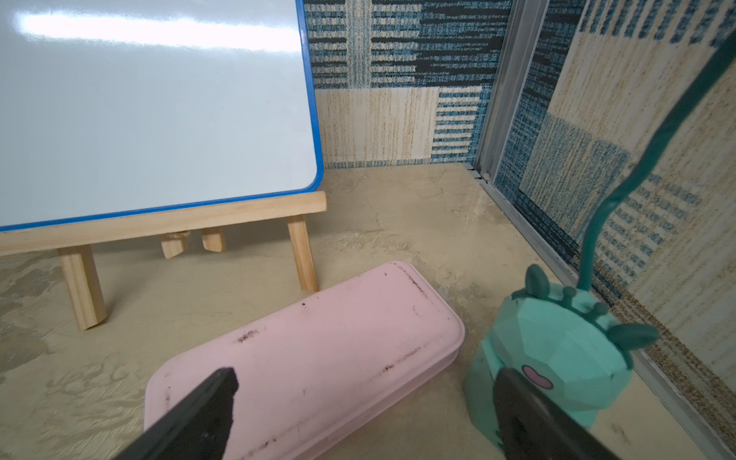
How much farther off is the spot at pixel (635, 256) than the spot at pixel (46, 334)?
A) 54 mm
B) 114 mm
C) 78 mm
D) 165 mm
A
how much behind the spot at pixel (131, 300) is the spot at pixel (472, 208)
A) 120 mm
B) 77 mm
A
what is distance of the spot at pixel (459, 437) to the camera
A) 81 mm
B) 119 mm
C) 175 mm
D) 256 mm
C
Is the spot at pixel (128, 216) nearer to the camera than the spot at pixel (590, 297), or the other way round?
A) the spot at pixel (590, 297)
B) the spot at pixel (128, 216)
A
